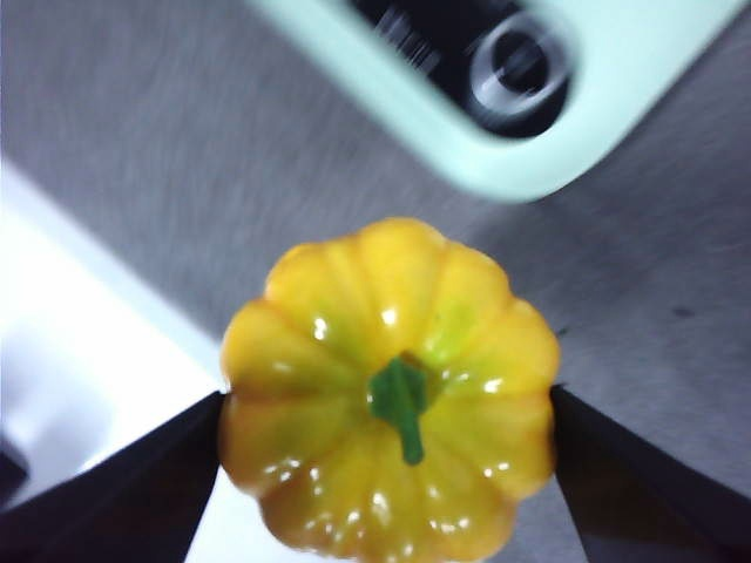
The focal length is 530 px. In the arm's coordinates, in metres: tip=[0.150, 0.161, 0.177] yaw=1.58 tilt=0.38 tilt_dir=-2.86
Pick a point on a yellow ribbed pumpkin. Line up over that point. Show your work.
Yellow ribbed pumpkin: at (391, 393)
Going straight down, the gripper lands at: (389, 406)
Gap right in the image ≈ 0.003 m
Gap up in the image ≈ 0.009 m
Image right, in the arm's axes = (cos(yaw), sin(yaw)) = (cos(1.58), sin(1.58)) = (-0.009, 1.000)
Image up, in the arm's axes = (-sin(yaw), cos(yaw)) = (-1.000, -0.009)
Move = gap right × image right + gap up × image up = 0.003 × (-0.009, 1.000) + 0.009 × (-1.000, -0.009) = (-0.009, 0.003) m
Target = tip + move = (0.150, 0.161) + (-0.009, 0.003) = (0.141, 0.164) m
Distance to move = √((-0.009)² + 0.003²) = 0.009 m
Lined up to begin with (within 0.02 m)? 0.009 < 0.02, so yes
